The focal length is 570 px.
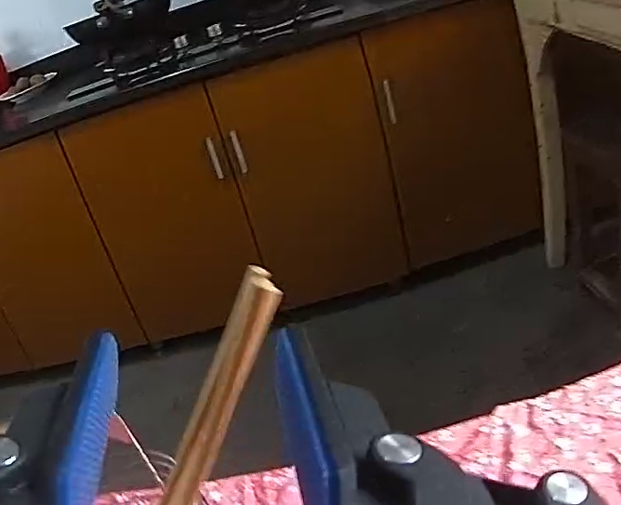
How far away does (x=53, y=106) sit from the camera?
1.29 m

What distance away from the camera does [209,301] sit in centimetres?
151.0

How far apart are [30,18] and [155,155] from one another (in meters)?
0.81

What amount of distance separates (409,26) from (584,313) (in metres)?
0.80

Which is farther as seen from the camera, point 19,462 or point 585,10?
point 585,10

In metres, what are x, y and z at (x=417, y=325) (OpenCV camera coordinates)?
(0.277, 0.187, 1.440)

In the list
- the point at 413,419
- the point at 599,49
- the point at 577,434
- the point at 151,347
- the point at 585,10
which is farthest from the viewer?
the point at 151,347

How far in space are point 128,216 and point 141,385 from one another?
0.47 metres

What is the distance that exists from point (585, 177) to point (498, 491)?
1300 mm

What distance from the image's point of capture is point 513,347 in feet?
4.20

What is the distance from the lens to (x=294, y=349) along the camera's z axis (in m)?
0.11

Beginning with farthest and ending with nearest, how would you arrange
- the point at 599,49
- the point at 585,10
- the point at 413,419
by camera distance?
the point at 599,49 → the point at 413,419 → the point at 585,10

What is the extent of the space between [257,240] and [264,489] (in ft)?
3.52

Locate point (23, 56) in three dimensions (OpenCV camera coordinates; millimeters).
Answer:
(-931, -647, 1632)

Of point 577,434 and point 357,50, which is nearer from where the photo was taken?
point 577,434

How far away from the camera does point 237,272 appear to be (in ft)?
4.85

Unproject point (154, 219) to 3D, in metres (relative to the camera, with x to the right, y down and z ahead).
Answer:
(-0.383, -0.079, 1.372)

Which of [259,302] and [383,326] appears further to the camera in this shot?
[383,326]

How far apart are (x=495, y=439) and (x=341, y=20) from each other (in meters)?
1.05

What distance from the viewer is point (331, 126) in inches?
52.13

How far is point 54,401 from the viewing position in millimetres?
87

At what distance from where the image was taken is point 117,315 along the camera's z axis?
4.900ft

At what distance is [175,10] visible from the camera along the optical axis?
1599 millimetres
